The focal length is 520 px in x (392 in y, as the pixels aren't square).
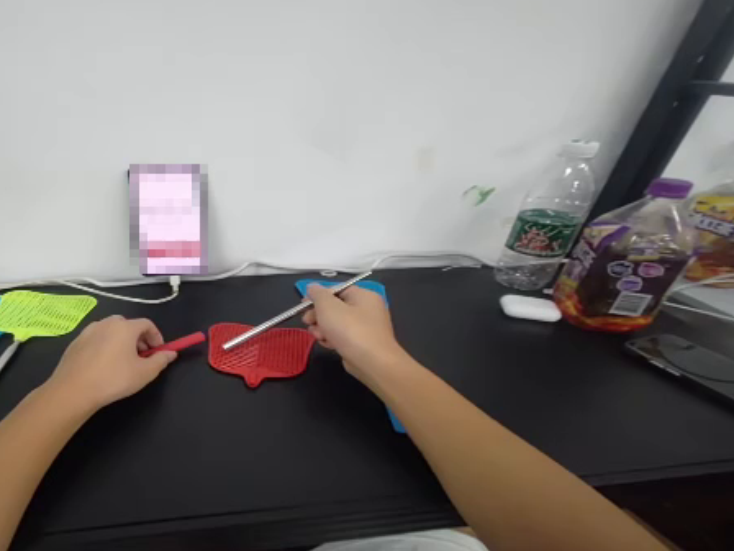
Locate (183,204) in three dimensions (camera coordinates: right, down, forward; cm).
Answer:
(-20.1, -10.7, 55.8)

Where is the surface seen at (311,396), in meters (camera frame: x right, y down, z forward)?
(-0.048, 0.139, 0.460)

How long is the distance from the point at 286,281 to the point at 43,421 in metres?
0.438

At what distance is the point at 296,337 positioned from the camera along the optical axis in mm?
519

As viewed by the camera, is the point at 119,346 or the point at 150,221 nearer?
the point at 119,346

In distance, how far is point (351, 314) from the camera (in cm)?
45.1

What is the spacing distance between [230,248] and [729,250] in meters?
0.610

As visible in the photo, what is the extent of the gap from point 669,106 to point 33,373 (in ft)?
2.588

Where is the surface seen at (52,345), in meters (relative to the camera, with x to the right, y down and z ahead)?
(-0.307, 0.094, 0.460)

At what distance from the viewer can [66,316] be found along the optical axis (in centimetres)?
50.9

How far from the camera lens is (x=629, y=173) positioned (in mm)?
774

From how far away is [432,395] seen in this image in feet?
1.274

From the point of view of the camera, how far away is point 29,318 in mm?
478

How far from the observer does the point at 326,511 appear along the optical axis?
39.6cm

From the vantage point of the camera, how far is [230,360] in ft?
1.540

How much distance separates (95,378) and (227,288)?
12.49 inches

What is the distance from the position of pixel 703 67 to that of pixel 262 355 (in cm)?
62.8

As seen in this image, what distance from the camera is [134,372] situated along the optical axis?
38.2 cm

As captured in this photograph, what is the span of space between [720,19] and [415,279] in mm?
460
